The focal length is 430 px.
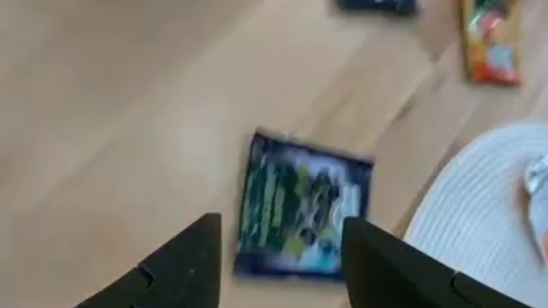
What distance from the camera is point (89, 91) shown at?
0.520 ft

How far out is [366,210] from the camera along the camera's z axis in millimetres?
222

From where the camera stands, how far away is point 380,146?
0.783ft

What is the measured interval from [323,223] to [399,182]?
62mm

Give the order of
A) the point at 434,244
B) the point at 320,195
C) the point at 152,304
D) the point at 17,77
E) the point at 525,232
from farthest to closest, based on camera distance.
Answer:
the point at 525,232, the point at 434,244, the point at 320,195, the point at 17,77, the point at 152,304

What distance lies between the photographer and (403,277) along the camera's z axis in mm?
74

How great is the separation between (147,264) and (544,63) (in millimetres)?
370

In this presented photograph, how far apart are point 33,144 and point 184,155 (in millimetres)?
57

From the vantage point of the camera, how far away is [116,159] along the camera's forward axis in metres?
0.16

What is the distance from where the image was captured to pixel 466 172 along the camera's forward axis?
27.5 centimetres

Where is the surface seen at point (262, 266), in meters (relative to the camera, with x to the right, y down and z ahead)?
(-0.005, 0.050, 0.187)

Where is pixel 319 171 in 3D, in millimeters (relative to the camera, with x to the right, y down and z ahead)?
(22, 8, 209)

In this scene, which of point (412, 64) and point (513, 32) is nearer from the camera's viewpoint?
point (412, 64)

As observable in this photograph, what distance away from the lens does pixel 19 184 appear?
0.14 metres

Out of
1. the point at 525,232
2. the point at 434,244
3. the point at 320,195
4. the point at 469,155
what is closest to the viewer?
the point at 320,195

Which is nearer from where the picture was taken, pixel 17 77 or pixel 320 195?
pixel 17 77

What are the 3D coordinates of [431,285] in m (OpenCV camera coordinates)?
(0.026, 0.021, 0.070)

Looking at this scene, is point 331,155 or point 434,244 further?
point 434,244

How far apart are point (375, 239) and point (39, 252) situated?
11.7 cm

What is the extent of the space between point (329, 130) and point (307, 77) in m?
0.03

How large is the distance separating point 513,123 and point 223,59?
228mm

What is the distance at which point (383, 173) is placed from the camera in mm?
237

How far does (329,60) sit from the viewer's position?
225 millimetres
